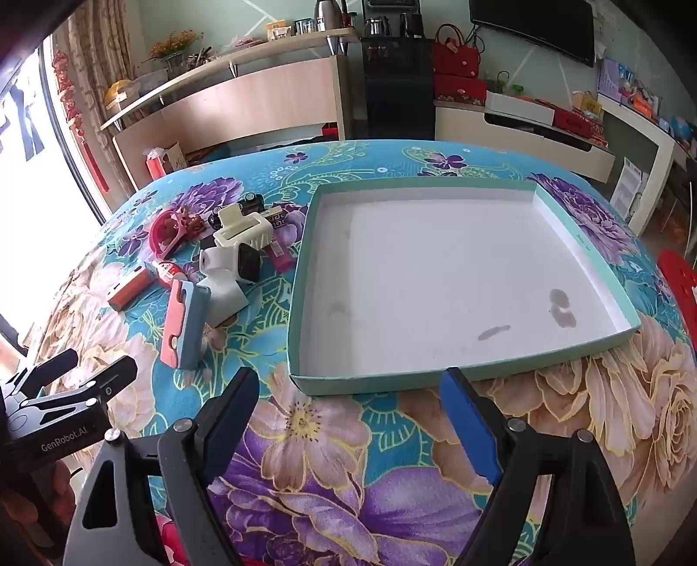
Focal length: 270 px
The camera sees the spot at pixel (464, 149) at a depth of 385 mm.
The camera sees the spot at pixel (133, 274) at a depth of 243 mm.
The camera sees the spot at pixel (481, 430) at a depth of 71 mm.
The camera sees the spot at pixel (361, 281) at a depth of 224 mm.
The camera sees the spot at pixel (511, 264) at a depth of 218 mm.
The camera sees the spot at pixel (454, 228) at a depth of 258 mm.
